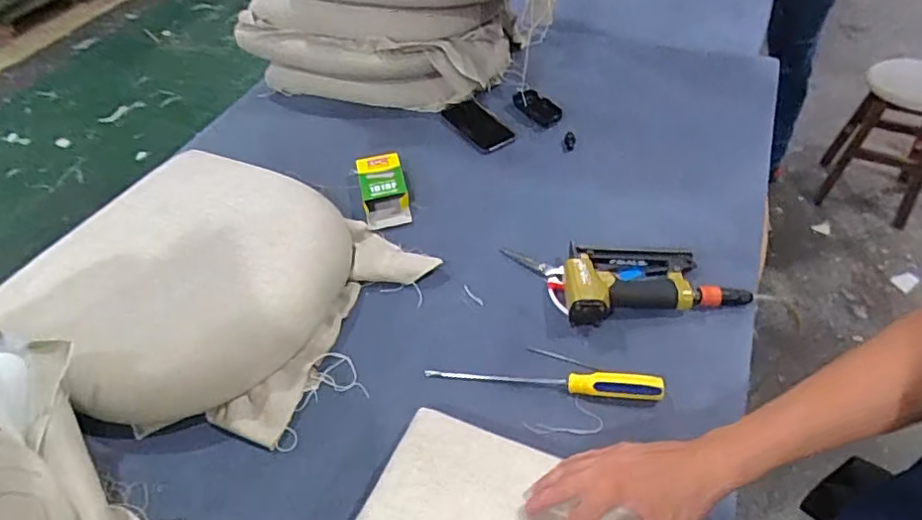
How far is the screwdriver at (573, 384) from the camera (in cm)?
72.2
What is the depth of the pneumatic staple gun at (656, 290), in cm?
80.6
